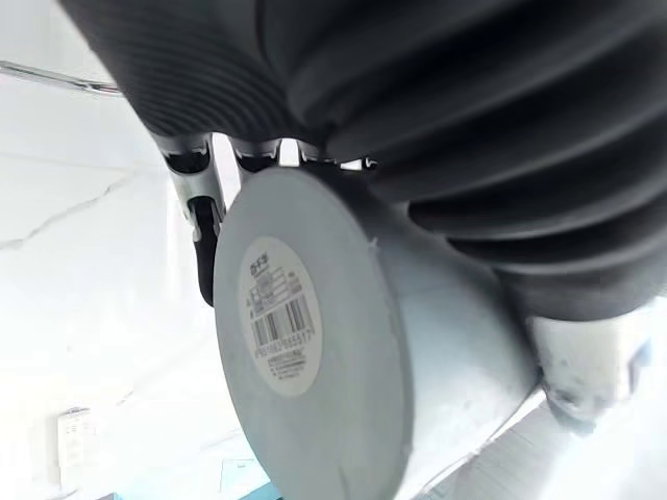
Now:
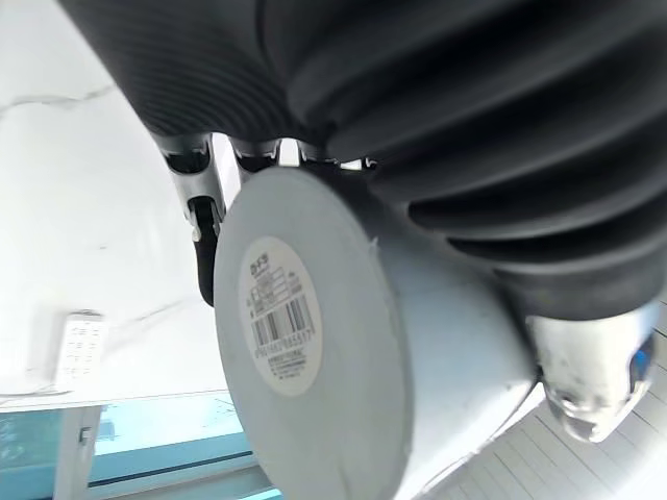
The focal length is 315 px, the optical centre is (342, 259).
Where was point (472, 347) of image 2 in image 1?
moved
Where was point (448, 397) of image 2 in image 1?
moved
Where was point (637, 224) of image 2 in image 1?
on the gripper
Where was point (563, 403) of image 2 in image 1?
on the gripper
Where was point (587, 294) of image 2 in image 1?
on the gripper
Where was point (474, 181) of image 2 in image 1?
on the gripper
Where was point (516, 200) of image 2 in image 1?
on the gripper
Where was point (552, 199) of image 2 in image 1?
on the gripper
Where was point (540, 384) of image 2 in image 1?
on the gripper
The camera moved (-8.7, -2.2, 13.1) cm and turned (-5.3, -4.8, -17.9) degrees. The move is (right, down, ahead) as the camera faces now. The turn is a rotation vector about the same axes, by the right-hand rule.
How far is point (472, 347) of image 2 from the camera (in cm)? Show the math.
Same point in image 1: it moved, so can't triangulate
Depth: about 7.3 cm
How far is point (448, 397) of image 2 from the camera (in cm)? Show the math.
Same point in image 1: it moved, so can't triangulate
Depth: about 6.8 cm
